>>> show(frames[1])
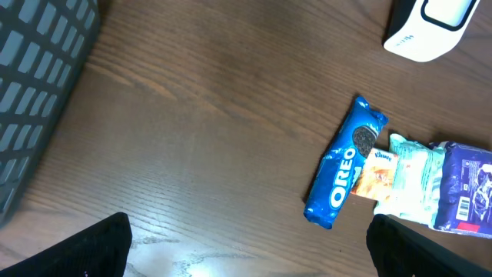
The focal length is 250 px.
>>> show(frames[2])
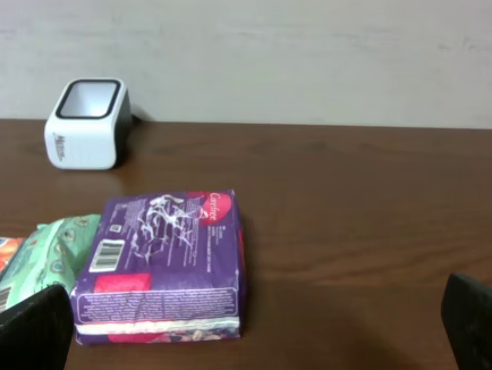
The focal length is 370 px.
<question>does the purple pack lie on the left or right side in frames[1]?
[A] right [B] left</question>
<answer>[A] right</answer>
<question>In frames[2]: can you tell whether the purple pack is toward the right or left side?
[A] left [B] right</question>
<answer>[A] left</answer>
